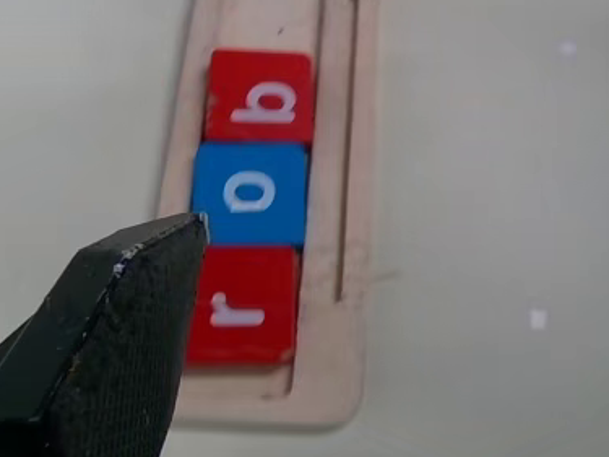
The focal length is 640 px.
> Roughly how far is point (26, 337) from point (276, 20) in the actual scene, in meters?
0.152 m
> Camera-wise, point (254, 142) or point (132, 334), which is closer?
point (132, 334)
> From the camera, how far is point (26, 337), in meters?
0.068 m
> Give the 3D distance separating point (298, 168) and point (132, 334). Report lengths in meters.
0.107 m
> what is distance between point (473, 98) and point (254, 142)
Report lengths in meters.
0.068 m
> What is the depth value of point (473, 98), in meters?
0.191 m
